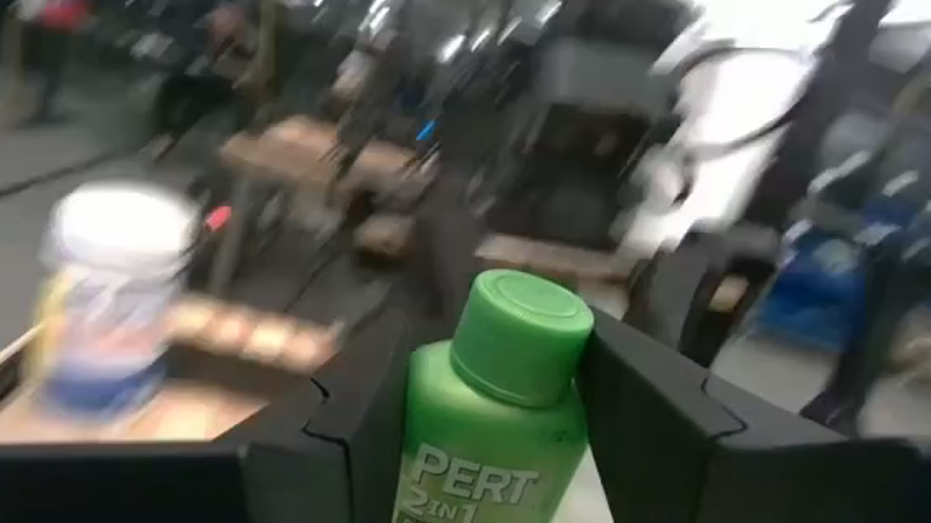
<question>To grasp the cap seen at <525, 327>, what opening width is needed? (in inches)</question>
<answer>0.8</answer>
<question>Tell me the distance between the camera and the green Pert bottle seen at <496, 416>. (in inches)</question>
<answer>3.4</answer>
